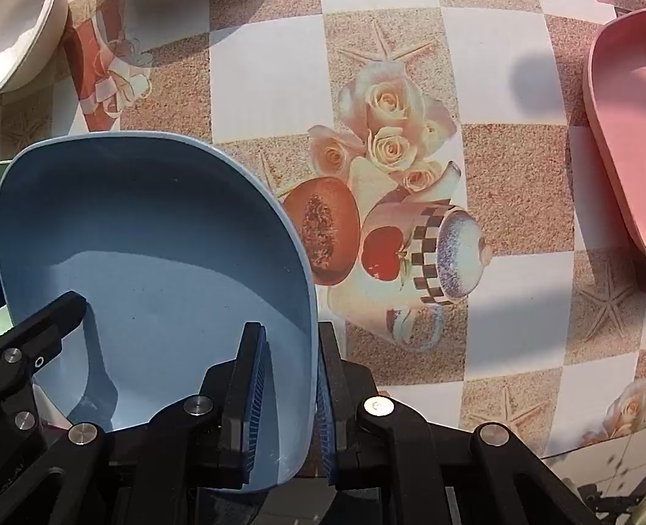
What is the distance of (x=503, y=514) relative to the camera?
4.8 centimetres

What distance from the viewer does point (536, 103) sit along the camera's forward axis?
0.177m

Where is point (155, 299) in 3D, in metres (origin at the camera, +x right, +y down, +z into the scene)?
(-0.064, 0.015, 0.134)

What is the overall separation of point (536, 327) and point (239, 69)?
231 millimetres

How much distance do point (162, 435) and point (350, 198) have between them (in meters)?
0.157

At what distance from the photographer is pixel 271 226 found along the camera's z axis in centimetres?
11.7

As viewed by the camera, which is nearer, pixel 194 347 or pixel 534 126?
pixel 194 347

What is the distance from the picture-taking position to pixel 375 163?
0.194m

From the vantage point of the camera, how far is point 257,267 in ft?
0.411

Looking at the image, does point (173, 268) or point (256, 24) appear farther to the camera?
point (256, 24)

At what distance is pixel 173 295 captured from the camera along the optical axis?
133 millimetres

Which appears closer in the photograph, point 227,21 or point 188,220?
point 188,220

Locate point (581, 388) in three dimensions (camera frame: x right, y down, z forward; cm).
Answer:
(17.5, 8.7, 20.0)

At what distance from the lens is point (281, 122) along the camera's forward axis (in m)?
0.195

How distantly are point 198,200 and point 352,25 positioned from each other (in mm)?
142

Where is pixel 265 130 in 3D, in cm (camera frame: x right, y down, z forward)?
(-3.1, -7.2, 19.6)

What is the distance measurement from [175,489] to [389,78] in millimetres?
201

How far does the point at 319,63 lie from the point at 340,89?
19 millimetres

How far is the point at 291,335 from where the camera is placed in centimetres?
12.8

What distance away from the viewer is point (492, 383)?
0.676 ft

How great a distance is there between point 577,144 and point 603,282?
0.086m
